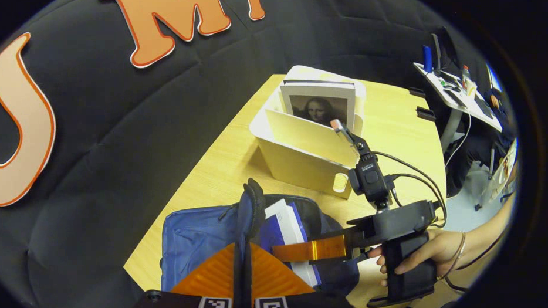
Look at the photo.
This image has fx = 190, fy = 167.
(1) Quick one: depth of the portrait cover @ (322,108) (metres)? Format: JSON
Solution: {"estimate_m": 0.413}
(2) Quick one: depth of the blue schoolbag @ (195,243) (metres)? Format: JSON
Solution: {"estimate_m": 0.309}
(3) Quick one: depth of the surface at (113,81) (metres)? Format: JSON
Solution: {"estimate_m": 0.225}
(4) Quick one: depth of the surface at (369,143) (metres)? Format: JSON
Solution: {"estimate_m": 0.538}
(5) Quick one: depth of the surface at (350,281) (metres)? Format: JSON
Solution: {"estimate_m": 0.271}
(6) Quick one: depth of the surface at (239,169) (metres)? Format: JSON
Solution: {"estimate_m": 0.551}
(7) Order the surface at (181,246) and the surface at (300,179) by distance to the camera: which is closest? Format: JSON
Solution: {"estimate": "surface at (181,246)"}
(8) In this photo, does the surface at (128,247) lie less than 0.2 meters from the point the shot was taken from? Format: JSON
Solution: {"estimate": false}
